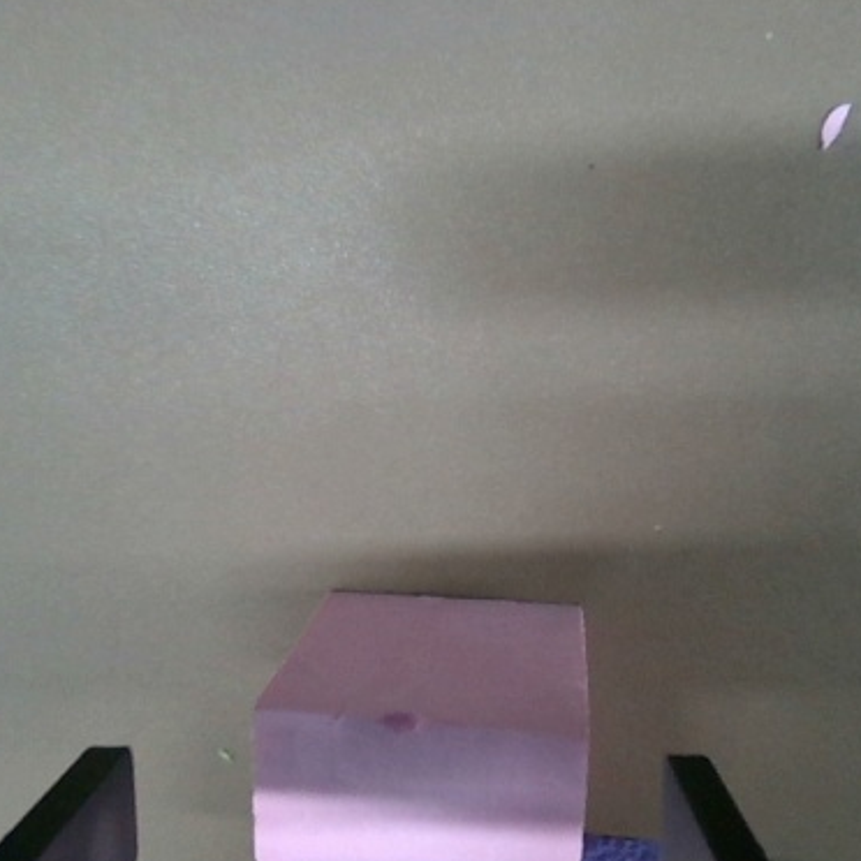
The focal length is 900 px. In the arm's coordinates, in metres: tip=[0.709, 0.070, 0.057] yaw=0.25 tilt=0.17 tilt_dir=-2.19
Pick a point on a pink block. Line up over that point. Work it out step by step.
Pink block: at (420, 820)
Where the gripper would land: (400, 797)
Error right in the picture ≈ 0.003 m
Error up in the picture ≈ -0.004 m
Picture right, in the arm's axes = (cos(yaw), sin(yaw)) = (cos(0.25), sin(0.25)) = (0.969, 0.247)
Picture up, in the arm's axes = (-sin(yaw), cos(yaw)) = (-0.247, 0.969)
Move = error right × picture right + error up × picture up = 0.003 × (0.969, 0.247) + (-0.004) × (-0.247, 0.969) = (0.004, -0.003) m
New position = tip + move = (0.709, 0.070) + (0.004, -0.003) = (0.713, 0.067) m
Length of the move = √(0.004² + (-0.003)²) = 0.005 m
Lined up already (within 0.02 m)? 0.005 < 0.02, so yes
